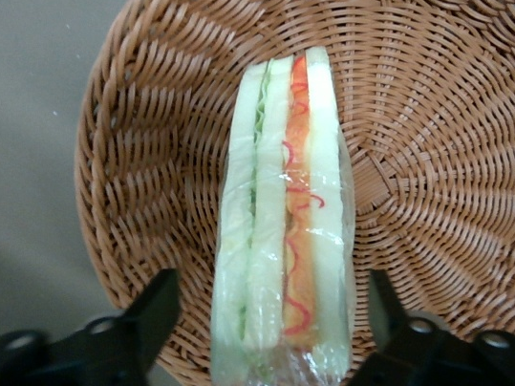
- How do I reposition the tool tip sideways and up or down so it's aimed at the sandwich at column 282, row 214? (in cm)
= 0.4 to the right; 3.5 up
- Say the depth of the sandwich at column 282, row 214. (in cm) Number only.
= 14.3
